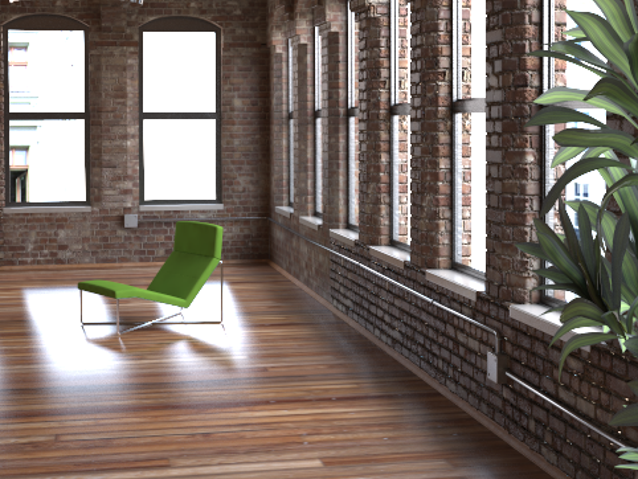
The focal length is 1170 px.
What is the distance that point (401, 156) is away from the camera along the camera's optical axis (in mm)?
8442

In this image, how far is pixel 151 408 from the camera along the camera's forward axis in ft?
21.9

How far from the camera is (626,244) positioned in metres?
2.99

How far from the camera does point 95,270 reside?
12954 millimetres

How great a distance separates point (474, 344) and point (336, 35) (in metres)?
4.35

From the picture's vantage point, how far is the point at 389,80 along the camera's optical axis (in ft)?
28.3

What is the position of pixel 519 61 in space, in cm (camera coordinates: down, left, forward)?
(-89, -100, 580)

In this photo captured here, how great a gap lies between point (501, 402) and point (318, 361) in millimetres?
2101

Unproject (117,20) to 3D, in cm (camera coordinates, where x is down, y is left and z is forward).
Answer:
(-244, 224, 1292)

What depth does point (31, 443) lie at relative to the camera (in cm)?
594

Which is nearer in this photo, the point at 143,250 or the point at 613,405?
the point at 613,405

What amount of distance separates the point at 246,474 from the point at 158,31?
8.75m

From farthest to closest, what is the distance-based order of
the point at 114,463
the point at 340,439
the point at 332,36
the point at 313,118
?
the point at 313,118 → the point at 332,36 → the point at 340,439 → the point at 114,463

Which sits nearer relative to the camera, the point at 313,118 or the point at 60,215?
the point at 313,118

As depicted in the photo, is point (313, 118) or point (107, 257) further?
point (107, 257)

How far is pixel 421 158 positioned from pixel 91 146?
6.67 meters

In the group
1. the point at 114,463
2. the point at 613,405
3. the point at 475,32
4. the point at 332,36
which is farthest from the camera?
the point at 332,36

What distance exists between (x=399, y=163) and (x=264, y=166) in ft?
16.9

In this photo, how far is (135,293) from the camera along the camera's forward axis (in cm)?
898

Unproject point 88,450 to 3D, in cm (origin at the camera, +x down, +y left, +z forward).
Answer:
(103, 113, 582)

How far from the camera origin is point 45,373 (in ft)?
24.9

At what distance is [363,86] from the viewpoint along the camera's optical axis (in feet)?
29.0

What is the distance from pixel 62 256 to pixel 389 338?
5994 mm
